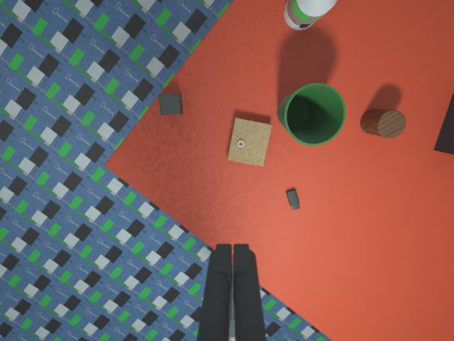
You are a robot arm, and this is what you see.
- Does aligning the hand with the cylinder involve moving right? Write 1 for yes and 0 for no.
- 1
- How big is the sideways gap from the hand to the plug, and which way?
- Right by 0.104m.
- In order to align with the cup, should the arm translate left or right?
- Right.
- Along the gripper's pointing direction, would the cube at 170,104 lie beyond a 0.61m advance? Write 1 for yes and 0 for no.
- 0
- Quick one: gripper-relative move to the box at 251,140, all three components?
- Right by 0.028m, up by 0.003m and forward by 0.352m.
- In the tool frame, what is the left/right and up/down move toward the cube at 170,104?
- Left by 0.098m and up by 0.061m.
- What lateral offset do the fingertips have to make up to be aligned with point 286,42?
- Right by 0.081m.
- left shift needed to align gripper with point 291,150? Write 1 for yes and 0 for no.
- 0
